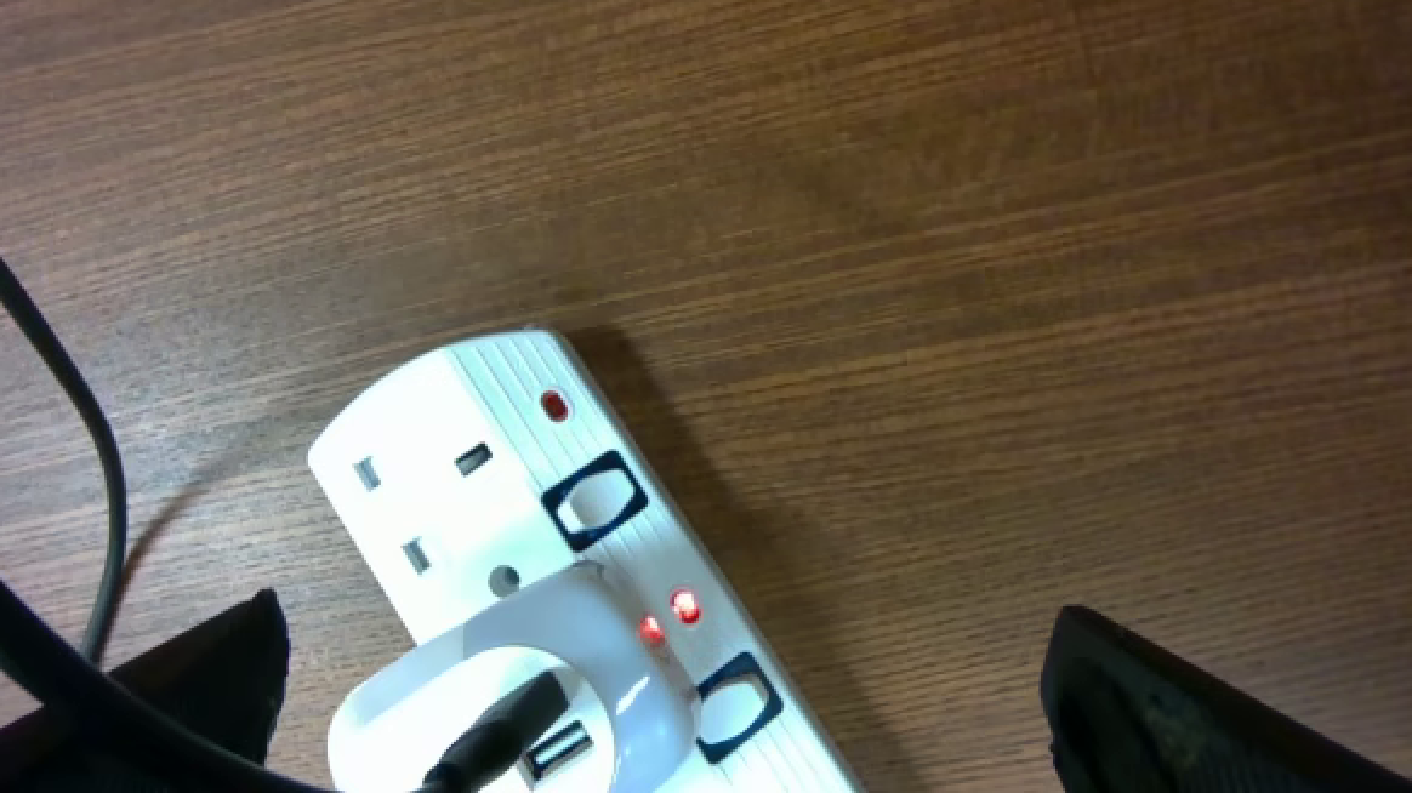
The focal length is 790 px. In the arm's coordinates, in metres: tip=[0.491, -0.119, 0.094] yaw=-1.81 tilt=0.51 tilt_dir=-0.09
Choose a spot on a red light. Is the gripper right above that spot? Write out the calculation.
Red light: at (682, 600)
Where the gripper would land: (700, 534)
Error right in the image ~ -0.004 m
Error up in the image ~ -0.013 m
Image right, in the arm's axes = (cos(yaw), sin(yaw)) = (cos(-1.81), sin(-1.81)) = (-0.237, -0.972)
Image up, in the arm's axes = (-sin(yaw), cos(yaw)) = (0.972, -0.237)
Move = error right * image right + error up * image up = -0.004 * (-0.237, -0.972) + (-0.013) * (0.972, -0.237) = (-0.012, 0.007) m
Goal = tip + move = (0.491, -0.119) + (-0.012, 0.007) = (0.479, -0.112) m
Distance to move = sqrt((-0.012)**2 + 0.007**2) = 0.014 m
Lined up (within 0.02 m)? 0.014 < 0.02, so yes
